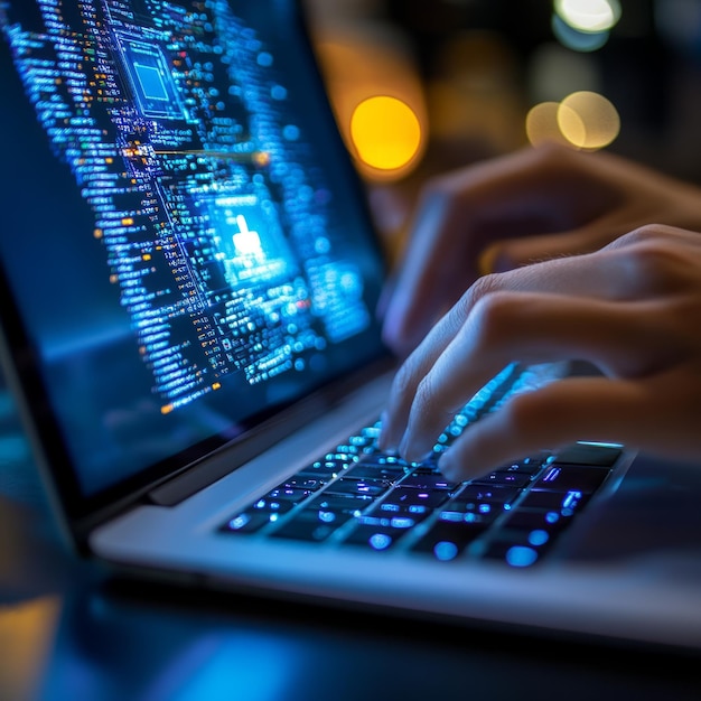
Input: Which one is closer to the lens, the keyboard key at column 311, row 524 or pixel column 223, row 225, in this image?
Output: The keyboard key at column 311, row 524.
Input: Distance of the laptop keyboard from the lens?
Output: 40.7 centimetres.
Input: Straight-line distance, the keyboard key at column 311, row 524 to the laptop keyboard at column 432, row 501?
Output: 4.3 centimetres.
Input: Of pixel column 631, row 385 and pixel column 130, row 12, which is a longer way from the camera?
Output: Pixel column 130, row 12.
Input: What distance is there between pixel column 223, row 225 and pixel column 121, row 152?
Output: 6.6 centimetres.
Input: Could you estimate how far pixel column 121, row 152 is from the camera?
Output: 44.6 centimetres.
Input: how far is pixel column 130, row 12 from pixel column 631, row 385 in real life
Output: 24.7 centimetres.
